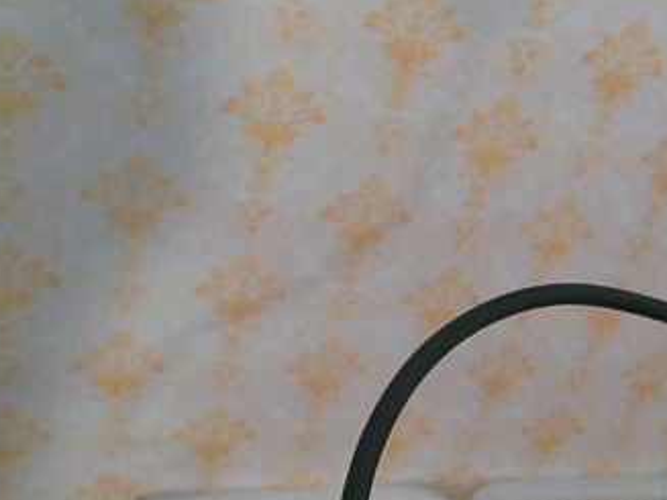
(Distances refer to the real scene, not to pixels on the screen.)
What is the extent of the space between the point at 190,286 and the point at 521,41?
0.251m

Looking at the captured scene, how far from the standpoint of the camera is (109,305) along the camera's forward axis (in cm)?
50.2

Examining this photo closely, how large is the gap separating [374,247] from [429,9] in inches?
6.09

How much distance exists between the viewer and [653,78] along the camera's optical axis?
51.2 cm

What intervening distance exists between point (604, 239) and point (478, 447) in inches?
8.03

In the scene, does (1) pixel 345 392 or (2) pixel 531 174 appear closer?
(2) pixel 531 174

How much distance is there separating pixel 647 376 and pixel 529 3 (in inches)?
13.66

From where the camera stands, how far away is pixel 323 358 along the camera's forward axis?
1.856ft

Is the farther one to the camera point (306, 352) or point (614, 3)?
point (306, 352)

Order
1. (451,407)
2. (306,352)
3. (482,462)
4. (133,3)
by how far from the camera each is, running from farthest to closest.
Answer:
(482,462)
(451,407)
(306,352)
(133,3)

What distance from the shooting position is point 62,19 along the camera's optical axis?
0.412 meters

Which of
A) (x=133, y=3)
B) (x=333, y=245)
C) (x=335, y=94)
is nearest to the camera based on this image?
(x=133, y=3)

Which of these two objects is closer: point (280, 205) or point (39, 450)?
point (280, 205)

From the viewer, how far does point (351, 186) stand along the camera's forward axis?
50.2 centimetres

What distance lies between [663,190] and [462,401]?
216mm

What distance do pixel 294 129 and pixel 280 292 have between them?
0.114m

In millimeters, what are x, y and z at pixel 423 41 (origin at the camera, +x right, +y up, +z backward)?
(52, 119, -465)

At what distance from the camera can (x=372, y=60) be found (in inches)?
18.20

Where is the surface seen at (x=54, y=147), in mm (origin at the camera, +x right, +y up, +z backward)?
(-153, 55, -445)

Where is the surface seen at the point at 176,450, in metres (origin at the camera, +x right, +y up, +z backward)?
(-0.113, -0.145, -0.575)

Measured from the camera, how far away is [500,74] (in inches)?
19.12

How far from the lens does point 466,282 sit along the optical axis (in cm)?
56.2

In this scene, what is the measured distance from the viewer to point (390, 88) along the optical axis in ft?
1.554
